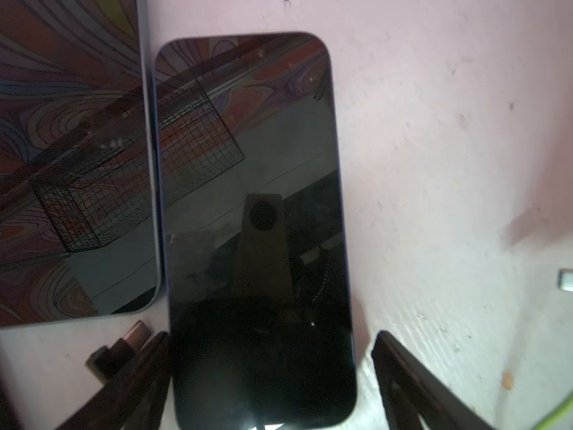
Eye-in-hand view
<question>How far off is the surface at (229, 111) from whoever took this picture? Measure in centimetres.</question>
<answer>9.7 centimetres</answer>
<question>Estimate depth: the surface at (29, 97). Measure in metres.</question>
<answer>0.086 metres</answer>
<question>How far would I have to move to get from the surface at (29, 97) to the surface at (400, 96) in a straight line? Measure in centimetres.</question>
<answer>15.4 centimetres</answer>
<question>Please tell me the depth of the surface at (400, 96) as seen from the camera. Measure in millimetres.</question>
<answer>112 millimetres</answer>
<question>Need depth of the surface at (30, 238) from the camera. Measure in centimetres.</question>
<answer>8.5 centimetres</answer>
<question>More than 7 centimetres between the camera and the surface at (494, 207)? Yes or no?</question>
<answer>yes</answer>
